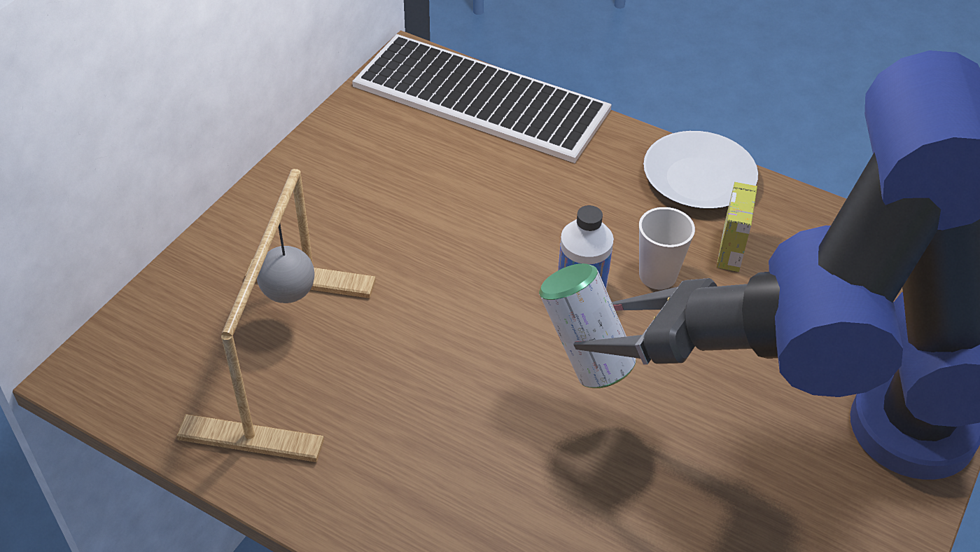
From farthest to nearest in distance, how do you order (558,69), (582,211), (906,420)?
(558,69) > (582,211) > (906,420)

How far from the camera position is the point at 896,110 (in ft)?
3.316

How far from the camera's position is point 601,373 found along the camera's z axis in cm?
124.2

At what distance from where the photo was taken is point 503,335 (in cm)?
142.4

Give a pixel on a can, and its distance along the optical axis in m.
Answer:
[585,321], 1.217 m

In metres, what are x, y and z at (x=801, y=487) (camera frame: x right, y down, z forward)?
(0.341, 0.232, 1.287)

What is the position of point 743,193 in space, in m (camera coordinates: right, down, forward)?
(0.317, -0.103, 1.475)

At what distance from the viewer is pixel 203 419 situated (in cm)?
131.9

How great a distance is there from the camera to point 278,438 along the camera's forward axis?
130.3 centimetres

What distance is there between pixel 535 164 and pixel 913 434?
621 mm

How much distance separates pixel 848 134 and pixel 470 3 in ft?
3.418

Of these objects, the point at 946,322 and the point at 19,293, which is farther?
the point at 19,293

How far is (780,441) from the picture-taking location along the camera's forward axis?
1328mm

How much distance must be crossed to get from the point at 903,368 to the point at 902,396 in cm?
6.2

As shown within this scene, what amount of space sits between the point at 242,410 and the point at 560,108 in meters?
0.680

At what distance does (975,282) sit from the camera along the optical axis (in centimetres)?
111.1

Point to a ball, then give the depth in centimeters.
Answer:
(286, 274), 133.2 centimeters

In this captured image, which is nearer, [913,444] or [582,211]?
[913,444]

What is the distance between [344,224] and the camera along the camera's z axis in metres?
1.546
